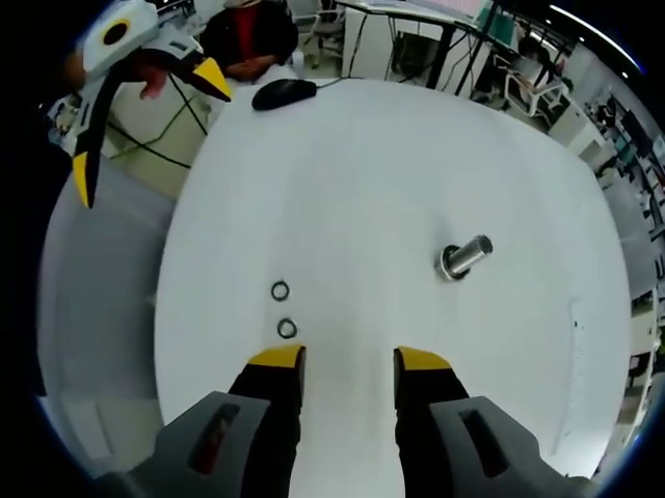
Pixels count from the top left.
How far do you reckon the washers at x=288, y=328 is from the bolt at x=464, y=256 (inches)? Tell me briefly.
The washers at x=288, y=328 and the bolt at x=464, y=256 sit about 6.5 inches from each other.
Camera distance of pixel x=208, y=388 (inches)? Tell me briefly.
From the viewpoint of this photo, pixel x=208, y=388 is 6.3 inches away.
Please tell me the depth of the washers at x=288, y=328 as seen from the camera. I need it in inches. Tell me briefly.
From the viewpoint of this photo, the washers at x=288, y=328 is 7.3 inches away.
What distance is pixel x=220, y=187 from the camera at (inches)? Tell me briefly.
The distance from the camera to pixel x=220, y=187 is 9.3 inches.
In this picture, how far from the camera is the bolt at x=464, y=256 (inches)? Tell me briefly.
The bolt at x=464, y=256 sits 6.5 inches from the camera.
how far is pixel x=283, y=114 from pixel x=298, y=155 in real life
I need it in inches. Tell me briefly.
The distance from pixel x=298, y=155 to pixel x=283, y=114 is 4.1 inches.
